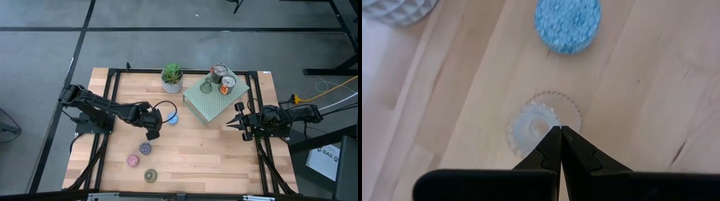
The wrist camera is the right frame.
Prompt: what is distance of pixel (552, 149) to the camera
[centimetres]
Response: 7.4 centimetres

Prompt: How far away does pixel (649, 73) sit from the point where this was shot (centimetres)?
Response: 18.7 centimetres

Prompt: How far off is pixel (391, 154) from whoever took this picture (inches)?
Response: 9.4 inches

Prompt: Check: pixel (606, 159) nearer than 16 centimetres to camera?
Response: yes

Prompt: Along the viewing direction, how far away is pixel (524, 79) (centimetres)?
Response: 21.0 centimetres

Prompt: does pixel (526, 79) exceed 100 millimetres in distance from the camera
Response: yes

